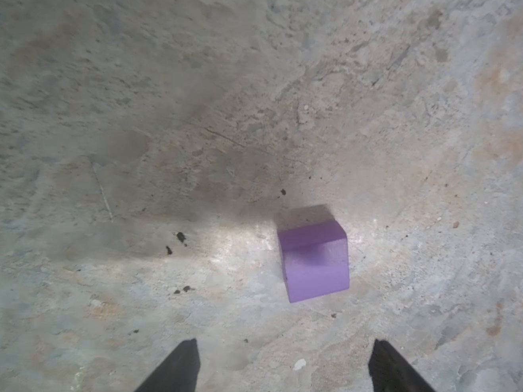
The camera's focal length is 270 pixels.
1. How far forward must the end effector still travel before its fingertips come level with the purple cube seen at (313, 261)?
0.033 m
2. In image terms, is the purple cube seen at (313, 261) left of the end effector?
no
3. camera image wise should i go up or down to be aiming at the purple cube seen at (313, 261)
up
